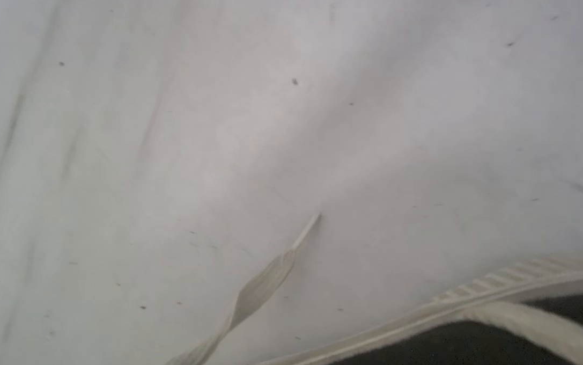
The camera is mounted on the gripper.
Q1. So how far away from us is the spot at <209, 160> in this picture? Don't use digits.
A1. Fourteen centimetres.

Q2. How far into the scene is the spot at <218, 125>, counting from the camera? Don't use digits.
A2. Fifteen centimetres.

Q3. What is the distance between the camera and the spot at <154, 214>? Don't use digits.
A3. Fourteen centimetres.

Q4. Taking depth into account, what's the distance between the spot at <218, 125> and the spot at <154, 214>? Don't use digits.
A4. Four centimetres.

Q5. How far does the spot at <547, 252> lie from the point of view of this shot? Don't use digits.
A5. Twelve centimetres.

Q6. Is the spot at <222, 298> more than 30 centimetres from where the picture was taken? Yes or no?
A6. No.

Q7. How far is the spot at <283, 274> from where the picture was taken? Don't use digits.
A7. Thirteen centimetres.

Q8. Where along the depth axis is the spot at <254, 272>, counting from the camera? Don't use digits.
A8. Thirteen centimetres.

